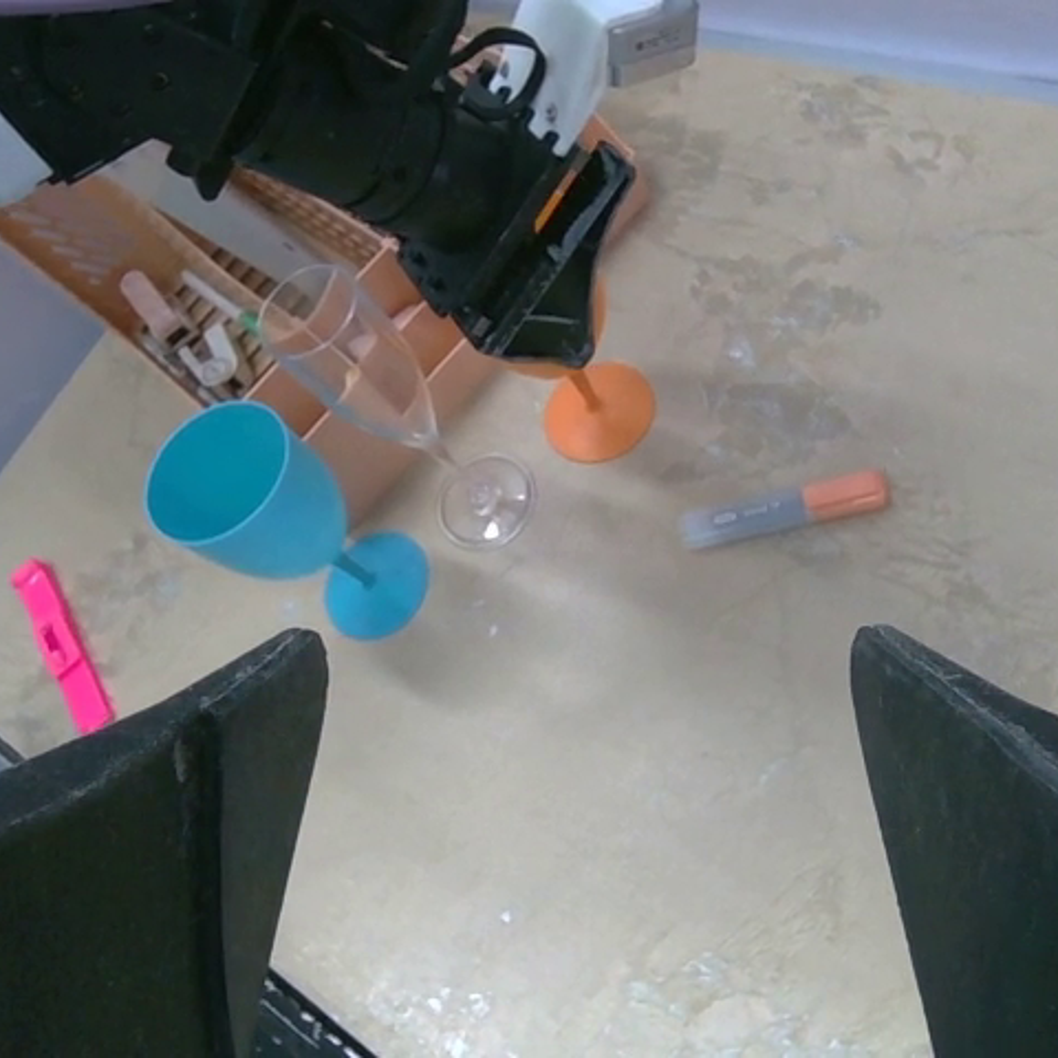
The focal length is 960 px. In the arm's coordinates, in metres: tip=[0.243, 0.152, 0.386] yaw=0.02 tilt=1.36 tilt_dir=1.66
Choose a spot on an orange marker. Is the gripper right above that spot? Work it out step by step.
Orange marker: pixel (856, 494)
Going straight down, the gripper lands at: (833, 894)
Gap right in the picture ≈ 0.036 m
Gap up in the picture ≈ 0.207 m
Picture right, in the arm's axes = (cos(yaw), sin(yaw)) = (cos(0.02), sin(0.02)) = (1.000, 0.020)
Picture up, in the arm's axes = (-sin(yaw), cos(yaw)) = (-0.020, 1.000)
Move = gap right × picture right + gap up × picture up = 0.036 × (1.000, 0.020) + 0.207 × (-0.020, 1.000) = (0.032, 0.208) m
Target = tip + move = (0.243, 0.152) + (0.032, 0.208) = (0.275, 0.360) m
Distance to move = √(0.032² + 0.208²) = 0.210 m
Lined up (within 0.02 m)? 0.210 ≥ 0.02, so no
